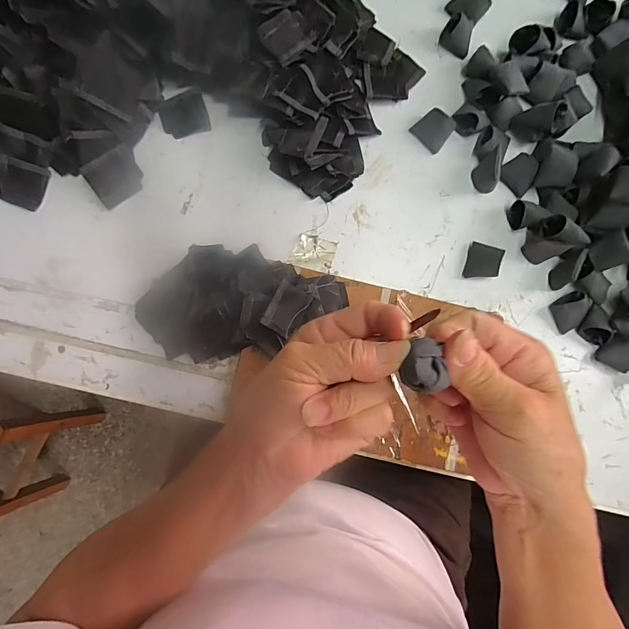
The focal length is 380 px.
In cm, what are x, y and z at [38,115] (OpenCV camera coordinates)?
(-28.8, -20.5, 41.1)

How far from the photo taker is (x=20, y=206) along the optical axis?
0.425 m

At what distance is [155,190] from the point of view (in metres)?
0.440

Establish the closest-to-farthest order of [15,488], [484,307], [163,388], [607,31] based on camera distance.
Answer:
[163,388] < [484,307] < [607,31] < [15,488]

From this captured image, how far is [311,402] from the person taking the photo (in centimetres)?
17.5

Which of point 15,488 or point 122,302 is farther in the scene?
point 15,488

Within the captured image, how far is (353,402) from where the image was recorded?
0.591ft

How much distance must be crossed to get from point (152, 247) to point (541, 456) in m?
0.402

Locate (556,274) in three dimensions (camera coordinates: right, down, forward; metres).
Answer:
(0.279, -0.043, 0.455)

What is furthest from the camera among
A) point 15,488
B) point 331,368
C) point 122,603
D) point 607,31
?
point 15,488

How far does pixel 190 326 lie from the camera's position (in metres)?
0.392

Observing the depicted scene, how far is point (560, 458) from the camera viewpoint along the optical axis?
0.582 ft

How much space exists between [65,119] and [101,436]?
986 mm

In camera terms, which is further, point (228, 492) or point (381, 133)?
point (381, 133)

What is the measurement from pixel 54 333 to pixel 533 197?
571mm

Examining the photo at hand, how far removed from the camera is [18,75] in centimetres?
38.0

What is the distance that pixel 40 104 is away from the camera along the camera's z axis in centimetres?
40.4

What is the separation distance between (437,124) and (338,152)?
125mm

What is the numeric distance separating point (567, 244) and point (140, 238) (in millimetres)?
466

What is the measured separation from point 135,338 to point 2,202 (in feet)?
0.692

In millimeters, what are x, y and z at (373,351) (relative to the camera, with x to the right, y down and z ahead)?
(27, 18, 179)

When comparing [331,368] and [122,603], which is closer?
[331,368]

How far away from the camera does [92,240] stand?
0.423 meters
